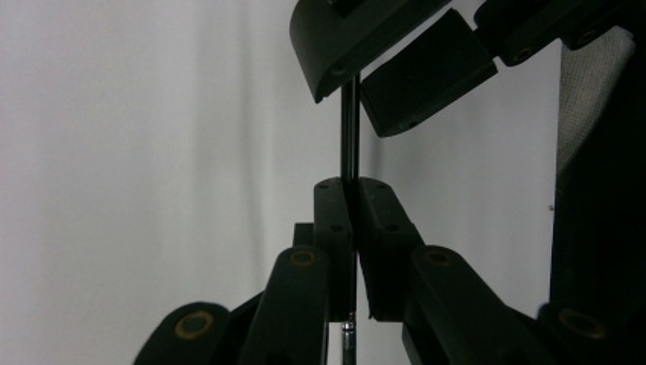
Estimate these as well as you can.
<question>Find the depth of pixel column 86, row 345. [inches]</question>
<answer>Its depth is about 7.4 in.</answer>
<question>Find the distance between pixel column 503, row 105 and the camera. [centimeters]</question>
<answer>Maybe 19.0 cm.</answer>
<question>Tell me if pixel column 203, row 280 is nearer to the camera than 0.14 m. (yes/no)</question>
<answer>no</answer>
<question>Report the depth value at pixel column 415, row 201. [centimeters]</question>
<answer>Depth: 19.1 cm.</answer>
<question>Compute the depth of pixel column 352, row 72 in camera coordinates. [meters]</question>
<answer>Approximately 0.092 m.</answer>
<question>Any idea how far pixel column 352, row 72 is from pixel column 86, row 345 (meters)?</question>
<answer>About 0.212 m, straight-line.</answer>
